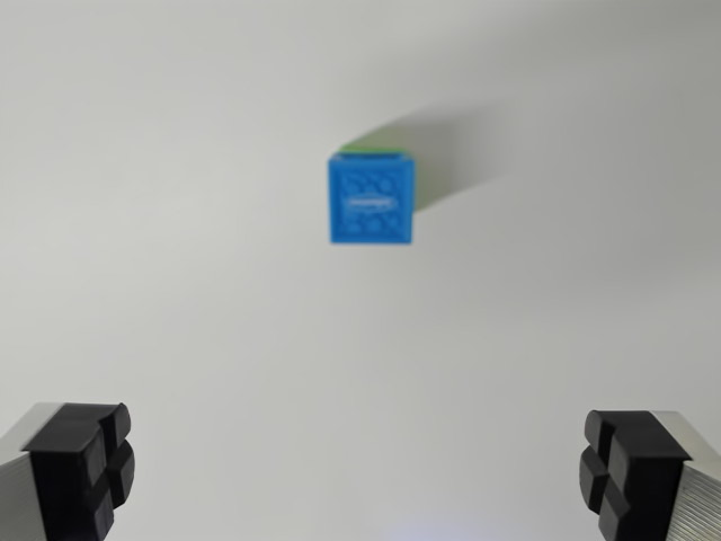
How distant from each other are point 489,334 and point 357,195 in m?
0.202

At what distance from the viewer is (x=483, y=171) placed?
45.0cm

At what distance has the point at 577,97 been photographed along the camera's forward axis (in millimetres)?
434

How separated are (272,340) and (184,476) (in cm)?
16.4

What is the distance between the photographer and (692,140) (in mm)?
443

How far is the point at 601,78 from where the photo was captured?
430 mm

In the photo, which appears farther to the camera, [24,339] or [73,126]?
[24,339]

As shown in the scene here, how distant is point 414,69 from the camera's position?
42.9 centimetres

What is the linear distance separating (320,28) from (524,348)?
30.8 centimetres

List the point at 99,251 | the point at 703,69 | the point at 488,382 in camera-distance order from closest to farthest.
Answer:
the point at 703,69, the point at 99,251, the point at 488,382

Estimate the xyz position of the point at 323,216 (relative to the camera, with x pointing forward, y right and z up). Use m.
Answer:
(0.464, -0.037, 0.045)

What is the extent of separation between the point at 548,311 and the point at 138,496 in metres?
0.417

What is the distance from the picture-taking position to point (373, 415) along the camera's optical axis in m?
0.518

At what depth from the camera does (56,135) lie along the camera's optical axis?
44.9 cm

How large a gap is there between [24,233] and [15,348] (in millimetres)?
107

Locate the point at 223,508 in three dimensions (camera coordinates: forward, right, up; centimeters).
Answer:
(54.9, -14.0, -22.6)

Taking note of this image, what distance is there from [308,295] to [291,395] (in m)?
0.096

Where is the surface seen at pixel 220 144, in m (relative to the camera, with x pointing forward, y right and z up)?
(0.448, -0.117, 0.100)

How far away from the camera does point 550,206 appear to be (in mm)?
458

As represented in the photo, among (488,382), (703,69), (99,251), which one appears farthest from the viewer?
(488,382)

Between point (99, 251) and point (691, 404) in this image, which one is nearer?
point (99, 251)

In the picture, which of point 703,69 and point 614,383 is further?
point 614,383

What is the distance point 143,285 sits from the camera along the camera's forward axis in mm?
484
